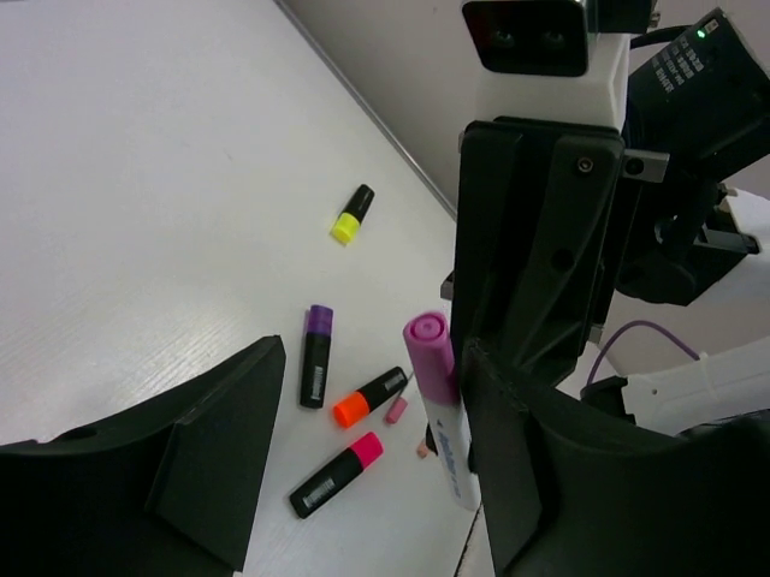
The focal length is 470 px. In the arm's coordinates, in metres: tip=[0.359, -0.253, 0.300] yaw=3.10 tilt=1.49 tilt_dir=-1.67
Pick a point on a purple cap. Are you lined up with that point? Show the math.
Purple cap: pixel (426, 333)
Where the gripper would land if lowered straight down: (368, 347)
Offset right in the picture ≈ 0.003 m
Offset up in the picture ≈ -0.005 m, ignoring height (the point only appears above the landing spot because of the viewpoint)
Picture right, in the arm's axes = (cos(yaw), sin(yaw)) = (cos(3.10), sin(3.10)) = (-0.999, 0.042)
Picture up, in the arm's axes = (-sin(yaw), cos(yaw)) = (-0.042, -0.999)
Move = offset right × picture right + offset up × picture up = 0.003 × (-0.999, 0.042) + (-0.005) × (-0.042, -0.999) = (-0.003, 0.005) m
Goal = tip + move = (0.359, -0.253) + (-0.003, 0.005) = (0.356, -0.248) m
Distance to move = √((-0.003)² + 0.005²) = 0.006 m
Lined up (within 0.02 m)? 0.006 < 0.02, so yes
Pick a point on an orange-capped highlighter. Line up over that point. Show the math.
Orange-capped highlighter: pixel (359, 403)
Where the gripper would land if lowered straight down: (368, 347)
Offset right in the picture ≈ 0.171 m
Offset up in the picture ≈ 0.105 m, ignoring height (the point only appears below the landing spot because of the viewpoint)
Picture right, in the arm's axes = (cos(yaw), sin(yaw)) = (cos(3.10), sin(3.10)) = (-0.999, 0.042)
Picture up, in the arm's axes = (-sin(yaw), cos(yaw)) = (-0.042, -0.999)
Move = offset right × picture right + offset up × picture up = 0.171 × (-0.999, 0.042) + 0.105 × (-0.042, -0.999) = (-0.175, -0.098) m
Goal = tip + move = (0.359, -0.253) + (-0.175, -0.098) = (0.184, -0.351) m
Distance to move = √((-0.175)² + (-0.098)²) = 0.201 m
Lined up already (within 0.02 m)? 0.201 ≥ 0.02, so no
